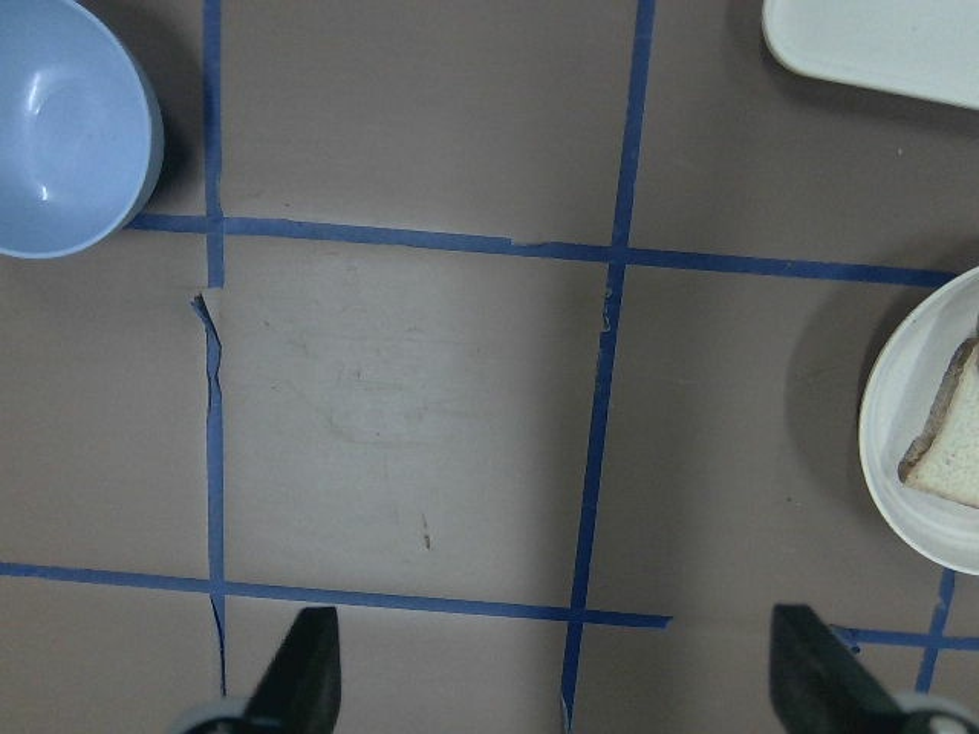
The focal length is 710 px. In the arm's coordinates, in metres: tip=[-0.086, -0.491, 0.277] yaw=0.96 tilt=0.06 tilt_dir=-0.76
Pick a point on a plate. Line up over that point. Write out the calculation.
Plate: pixel (920, 367)
Going straight down, the gripper lands at: (520, 385)
Offset right in the picture ≈ 0.241 m
Offset up in the picture ≈ 0.008 m
Picture right, in the arm's axes = (cos(yaw), sin(yaw)) = (cos(0.96), sin(0.96)) = (0.574, 0.819)
Picture up, in the arm's axes = (-sin(yaw), cos(yaw)) = (-0.819, 0.574)
Move = offset right * picture right + offset up * picture up = 0.241 * (0.574, 0.819) + 0.008 * (-0.819, 0.574) = (0.132, 0.202) m
Target = tip + move = (-0.086, -0.491) + (0.132, 0.202) = (0.046, -0.289) m
Distance to move = sqrt(0.132^2 + 0.202^2) = 0.241 m
Lined up already (within 0.02 m)? 0.241 >= 0.02, so no
